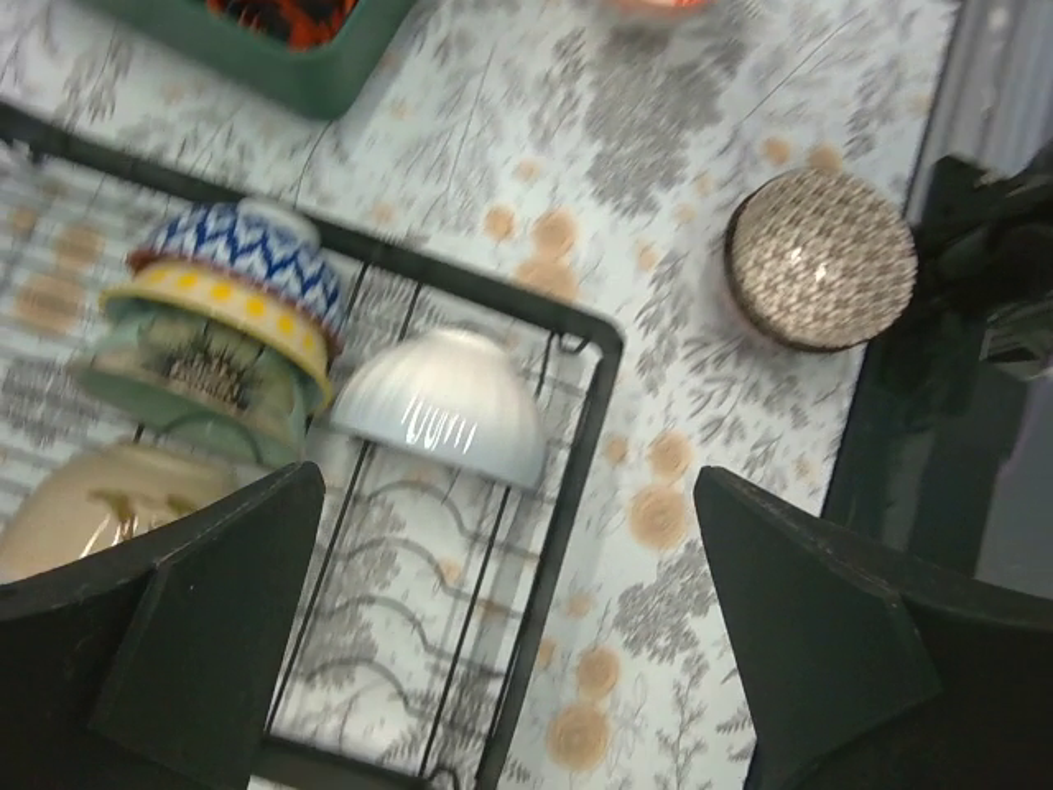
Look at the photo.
Would cropping away the right half of the photo leave the part of the green compartment tray at pixel x=320, y=81 in it?
Yes.

If the yellow-rimmed bowl at pixel x=176, y=283 were pushed sideways toward the image's middle, would it go right or left?
Right.

If you cut the photo in half but wanted to keep the yellow-rimmed bowl at pixel x=176, y=283, which half would you keep, left or right?
Left.

